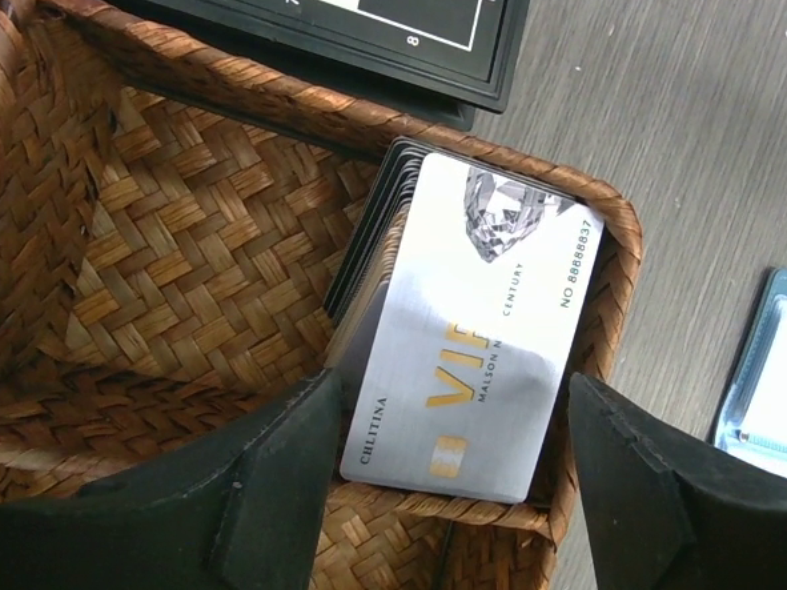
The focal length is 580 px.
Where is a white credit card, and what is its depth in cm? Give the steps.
Location: (498, 247)
Endpoints: (430, 492), (517, 180)
Span in pixels = sqrt((517 - 430)^2 + (492 - 180)^2) = 324 px
Physical span ≈ 8.4 cm
Depth = focal length * physical span / span in pixels = 580 * 8.4 / 324 = 15.0 cm
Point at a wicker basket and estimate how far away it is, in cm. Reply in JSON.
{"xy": [139, 247], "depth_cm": 18.9}
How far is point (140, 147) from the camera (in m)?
0.185
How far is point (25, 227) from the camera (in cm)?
13.9
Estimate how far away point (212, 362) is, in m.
0.199
